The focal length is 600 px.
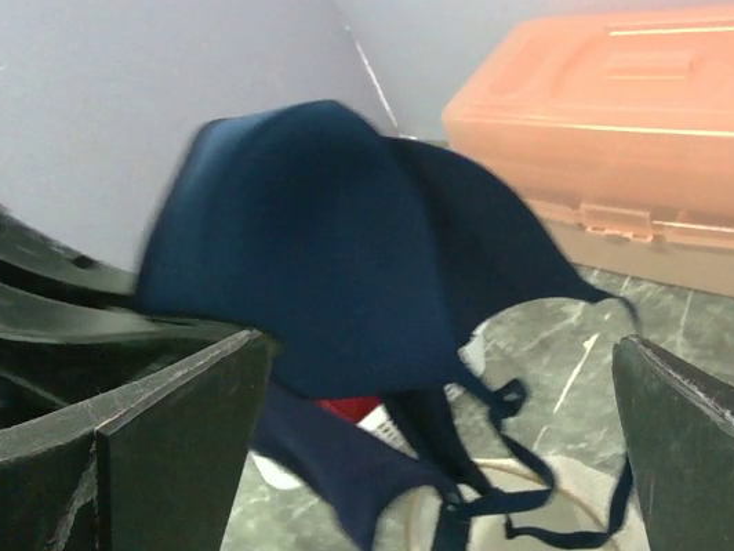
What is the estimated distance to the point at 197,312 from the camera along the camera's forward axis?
0.818 feet

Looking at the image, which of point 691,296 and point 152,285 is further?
point 691,296

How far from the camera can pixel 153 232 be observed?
248 mm

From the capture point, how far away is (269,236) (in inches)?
9.72

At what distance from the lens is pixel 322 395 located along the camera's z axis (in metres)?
0.266

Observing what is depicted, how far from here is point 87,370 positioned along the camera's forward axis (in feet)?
0.818

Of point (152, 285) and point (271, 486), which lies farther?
point (271, 486)

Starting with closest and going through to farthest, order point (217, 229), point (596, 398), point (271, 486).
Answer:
point (217, 229) → point (596, 398) → point (271, 486)

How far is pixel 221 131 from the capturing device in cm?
24.8

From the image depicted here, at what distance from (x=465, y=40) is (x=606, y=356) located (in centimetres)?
47.4

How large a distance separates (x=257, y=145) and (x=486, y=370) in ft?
1.507

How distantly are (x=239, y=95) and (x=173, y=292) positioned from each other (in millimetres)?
679

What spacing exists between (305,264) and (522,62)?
18.34 inches

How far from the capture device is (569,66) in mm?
570

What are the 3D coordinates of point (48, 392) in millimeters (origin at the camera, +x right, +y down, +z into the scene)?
(-118, 44, 246)

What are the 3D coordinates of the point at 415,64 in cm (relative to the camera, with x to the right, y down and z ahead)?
(7.6, -32.3, 91.3)

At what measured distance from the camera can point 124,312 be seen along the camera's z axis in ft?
0.819

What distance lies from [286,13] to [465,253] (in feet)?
2.411

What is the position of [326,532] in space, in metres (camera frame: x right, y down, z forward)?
(-0.038, 0.254, 0.605)

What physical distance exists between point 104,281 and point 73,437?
180 millimetres

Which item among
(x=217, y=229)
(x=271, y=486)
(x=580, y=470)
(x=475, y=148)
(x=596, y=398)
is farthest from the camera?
(x=271, y=486)

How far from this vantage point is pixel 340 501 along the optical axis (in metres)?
0.288

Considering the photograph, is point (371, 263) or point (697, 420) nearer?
point (697, 420)
